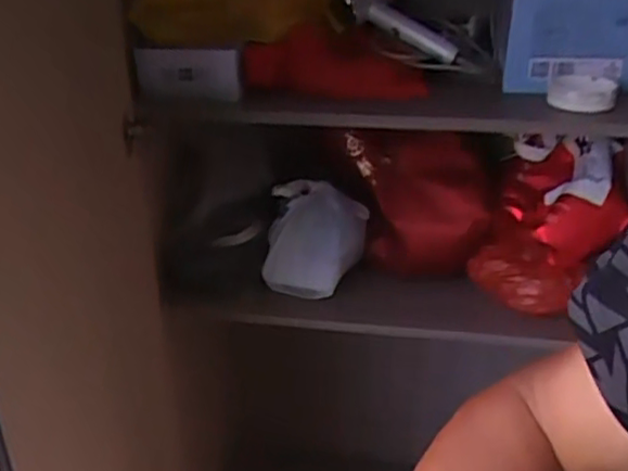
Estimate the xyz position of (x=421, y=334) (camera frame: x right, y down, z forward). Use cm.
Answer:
(17.1, 15.8, 110.8)

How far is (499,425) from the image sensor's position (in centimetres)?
39.7

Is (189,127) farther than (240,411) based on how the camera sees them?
No

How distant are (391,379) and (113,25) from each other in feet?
2.447

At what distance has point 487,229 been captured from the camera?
1.154m

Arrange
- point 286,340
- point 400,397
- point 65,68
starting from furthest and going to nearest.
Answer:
point 400,397, point 286,340, point 65,68

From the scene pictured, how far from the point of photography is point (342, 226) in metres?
1.197

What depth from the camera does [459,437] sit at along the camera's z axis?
39.8cm

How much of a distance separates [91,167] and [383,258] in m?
0.531

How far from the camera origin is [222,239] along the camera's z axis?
121.0 cm

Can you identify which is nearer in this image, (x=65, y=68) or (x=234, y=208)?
(x=65, y=68)

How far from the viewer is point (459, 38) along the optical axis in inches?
42.85

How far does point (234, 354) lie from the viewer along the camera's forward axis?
121.0 cm

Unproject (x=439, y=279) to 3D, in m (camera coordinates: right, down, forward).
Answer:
(0.218, 0.076, 1.203)

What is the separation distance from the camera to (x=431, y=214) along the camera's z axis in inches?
44.48

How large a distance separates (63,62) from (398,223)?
581mm

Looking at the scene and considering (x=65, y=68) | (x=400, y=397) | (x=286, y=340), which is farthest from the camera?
(x=400, y=397)

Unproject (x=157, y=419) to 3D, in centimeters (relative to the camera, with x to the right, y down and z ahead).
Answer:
(-30.0, 35.3, 133.3)

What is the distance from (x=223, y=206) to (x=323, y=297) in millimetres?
234

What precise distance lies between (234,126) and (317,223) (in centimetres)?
24.2

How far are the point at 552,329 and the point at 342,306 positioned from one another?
334 mm

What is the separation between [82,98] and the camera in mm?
1079

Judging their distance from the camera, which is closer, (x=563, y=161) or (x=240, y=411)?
(x=563, y=161)
